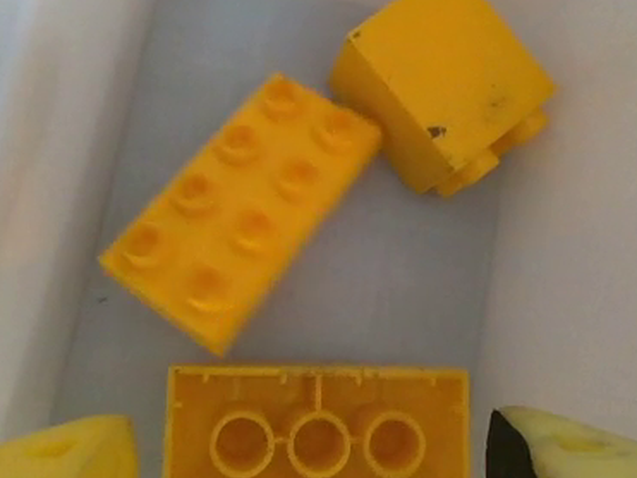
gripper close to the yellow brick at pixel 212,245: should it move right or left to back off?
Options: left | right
right
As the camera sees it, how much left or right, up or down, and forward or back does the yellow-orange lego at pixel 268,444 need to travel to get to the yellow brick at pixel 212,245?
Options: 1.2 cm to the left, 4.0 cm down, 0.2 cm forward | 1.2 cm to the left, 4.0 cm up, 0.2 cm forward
1.2 cm to the left, 4.0 cm up, 0.2 cm forward
